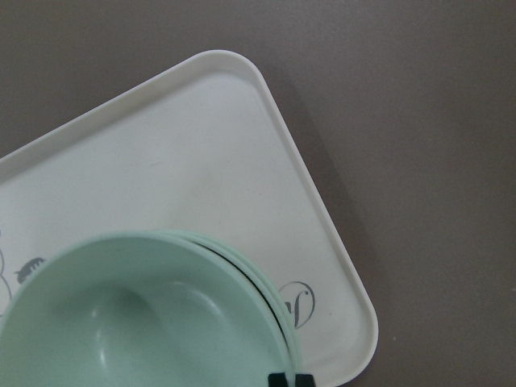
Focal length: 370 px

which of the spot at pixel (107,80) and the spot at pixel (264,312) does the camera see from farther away The spot at pixel (107,80) sits farther back.
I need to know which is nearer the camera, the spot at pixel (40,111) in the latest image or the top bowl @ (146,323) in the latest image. That's the top bowl @ (146,323) in the latest image.
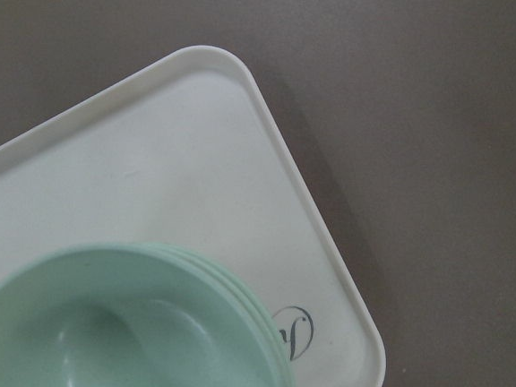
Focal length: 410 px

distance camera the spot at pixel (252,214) Close to 236 mm.
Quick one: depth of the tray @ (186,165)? 244 mm or so.
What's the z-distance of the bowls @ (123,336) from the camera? Depth: 214 mm.
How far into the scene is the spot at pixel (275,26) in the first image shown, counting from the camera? The depth is 249 mm.
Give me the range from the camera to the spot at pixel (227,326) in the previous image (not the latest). Roughly 209 mm from the viewpoint.
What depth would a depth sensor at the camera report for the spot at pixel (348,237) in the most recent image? About 229 mm from the camera.
